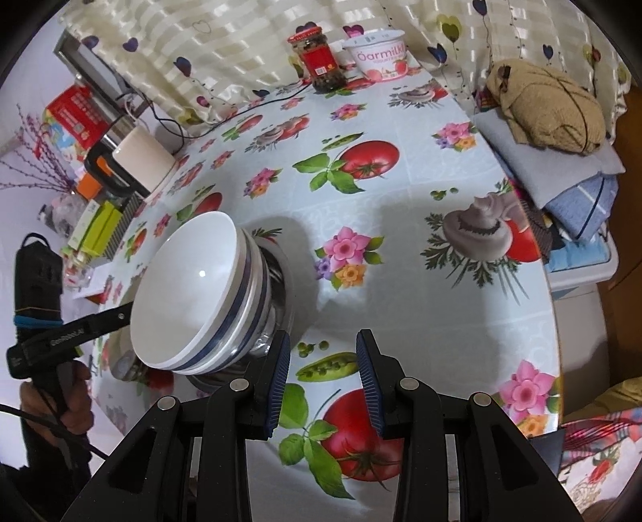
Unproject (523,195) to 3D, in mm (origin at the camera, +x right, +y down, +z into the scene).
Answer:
(426, -164, 369)

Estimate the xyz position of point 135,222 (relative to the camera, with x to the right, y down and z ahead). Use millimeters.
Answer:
(-488, -134, 508)

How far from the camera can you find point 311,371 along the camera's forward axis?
0.547 ft

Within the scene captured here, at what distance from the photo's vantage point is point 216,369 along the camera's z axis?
0.127 metres

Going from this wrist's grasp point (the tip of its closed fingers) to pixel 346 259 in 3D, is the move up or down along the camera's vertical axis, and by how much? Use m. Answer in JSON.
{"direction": "up", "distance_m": 0.048}

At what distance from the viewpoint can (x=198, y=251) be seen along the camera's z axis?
171 mm

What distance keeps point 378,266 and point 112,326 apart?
0.224 metres

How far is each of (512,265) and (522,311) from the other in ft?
0.110

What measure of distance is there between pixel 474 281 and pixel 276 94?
1.964ft

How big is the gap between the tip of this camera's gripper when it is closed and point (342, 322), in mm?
47

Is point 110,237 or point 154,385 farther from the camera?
point 110,237

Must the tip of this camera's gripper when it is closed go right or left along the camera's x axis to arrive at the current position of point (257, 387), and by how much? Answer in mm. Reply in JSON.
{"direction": "left", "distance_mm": 23}

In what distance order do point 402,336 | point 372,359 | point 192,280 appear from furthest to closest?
point 192,280
point 402,336
point 372,359

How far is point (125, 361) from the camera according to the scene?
0.764 ft

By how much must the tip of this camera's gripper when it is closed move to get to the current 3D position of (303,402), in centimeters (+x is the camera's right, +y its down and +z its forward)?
(-1.3, 5.5, 2.9)

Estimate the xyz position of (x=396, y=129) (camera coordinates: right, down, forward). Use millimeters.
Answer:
(89, -169, 245)

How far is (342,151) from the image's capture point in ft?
0.858

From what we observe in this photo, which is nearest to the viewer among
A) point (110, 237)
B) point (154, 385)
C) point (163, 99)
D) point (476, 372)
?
point (476, 372)

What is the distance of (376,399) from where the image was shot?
0.248 ft

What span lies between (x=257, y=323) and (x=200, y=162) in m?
0.482

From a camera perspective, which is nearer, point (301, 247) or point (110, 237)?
point (301, 247)

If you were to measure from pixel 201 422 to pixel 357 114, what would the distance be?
366mm

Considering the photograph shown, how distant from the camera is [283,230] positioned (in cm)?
24.1

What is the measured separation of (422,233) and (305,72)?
1.714ft

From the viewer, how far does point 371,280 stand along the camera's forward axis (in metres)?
0.179

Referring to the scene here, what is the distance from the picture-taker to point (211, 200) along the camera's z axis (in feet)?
1.115

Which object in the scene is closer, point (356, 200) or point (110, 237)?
point (356, 200)
